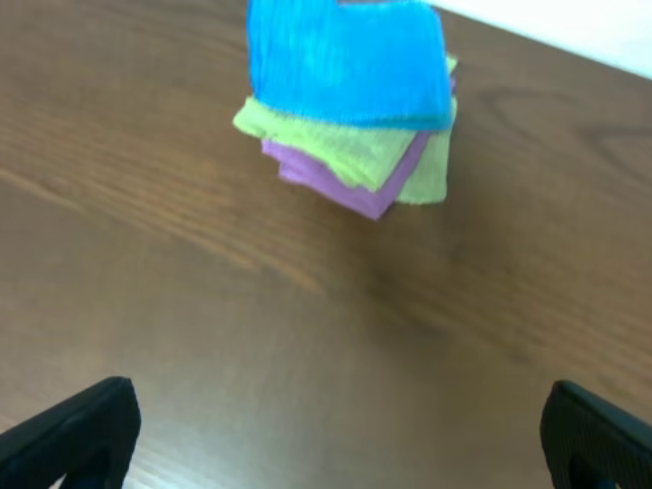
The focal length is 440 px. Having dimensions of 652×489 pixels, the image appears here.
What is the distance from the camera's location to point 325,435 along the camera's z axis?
33.8cm

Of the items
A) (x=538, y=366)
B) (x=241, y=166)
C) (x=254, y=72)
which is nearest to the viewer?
(x=254, y=72)

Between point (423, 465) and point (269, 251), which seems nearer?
point (423, 465)

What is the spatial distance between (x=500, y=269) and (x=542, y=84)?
0.222 m

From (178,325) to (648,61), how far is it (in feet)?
1.873

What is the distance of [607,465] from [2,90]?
52.5cm

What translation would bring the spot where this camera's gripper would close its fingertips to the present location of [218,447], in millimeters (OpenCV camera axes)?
(-82, 118, 235)

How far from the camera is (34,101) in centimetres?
41.6

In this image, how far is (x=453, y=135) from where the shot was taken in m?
0.437

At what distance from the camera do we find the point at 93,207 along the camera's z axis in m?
0.385

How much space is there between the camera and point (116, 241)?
377 millimetres

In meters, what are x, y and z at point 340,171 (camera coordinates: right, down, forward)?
(0.011, -0.058, 0.353)

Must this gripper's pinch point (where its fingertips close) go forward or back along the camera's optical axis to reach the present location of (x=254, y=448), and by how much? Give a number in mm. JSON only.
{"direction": "forward", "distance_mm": 236}

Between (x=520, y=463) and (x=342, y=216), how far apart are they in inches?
9.75

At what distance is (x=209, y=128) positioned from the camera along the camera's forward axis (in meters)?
0.419

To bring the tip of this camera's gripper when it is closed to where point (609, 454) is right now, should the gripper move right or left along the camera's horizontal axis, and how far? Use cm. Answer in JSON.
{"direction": "right", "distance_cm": 4.6}

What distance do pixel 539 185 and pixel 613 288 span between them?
0.116 meters

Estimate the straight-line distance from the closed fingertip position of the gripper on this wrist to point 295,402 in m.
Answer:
0.265

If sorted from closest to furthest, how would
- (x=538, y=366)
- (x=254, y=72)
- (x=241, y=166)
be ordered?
(x=254, y=72) → (x=538, y=366) → (x=241, y=166)

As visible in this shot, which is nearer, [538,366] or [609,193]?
[538,366]

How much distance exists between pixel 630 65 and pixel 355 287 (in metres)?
0.422

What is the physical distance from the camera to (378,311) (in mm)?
372

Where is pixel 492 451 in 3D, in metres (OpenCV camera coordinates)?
(0.131, 0.163, 0.341)

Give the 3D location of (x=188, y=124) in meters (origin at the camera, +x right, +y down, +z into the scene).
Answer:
(-0.130, -0.113, 0.418)

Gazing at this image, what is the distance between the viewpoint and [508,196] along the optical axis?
41.8 cm

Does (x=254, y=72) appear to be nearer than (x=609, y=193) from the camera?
Yes

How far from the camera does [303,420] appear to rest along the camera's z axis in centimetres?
34.0
